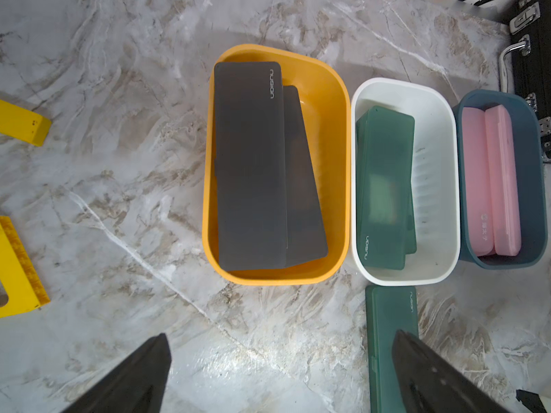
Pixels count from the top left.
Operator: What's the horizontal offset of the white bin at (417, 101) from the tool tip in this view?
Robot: Right: 18.8 cm.
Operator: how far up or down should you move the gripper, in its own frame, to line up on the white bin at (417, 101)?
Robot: Up: 7.5 cm.
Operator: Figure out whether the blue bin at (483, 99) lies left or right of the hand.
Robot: Right.
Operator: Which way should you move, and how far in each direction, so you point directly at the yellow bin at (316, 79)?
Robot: Right: 4.4 cm, up: 9.9 cm.
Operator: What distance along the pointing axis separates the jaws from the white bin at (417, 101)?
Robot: 29.0 cm.
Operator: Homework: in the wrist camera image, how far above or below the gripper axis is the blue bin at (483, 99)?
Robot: Up: 7.6 cm.
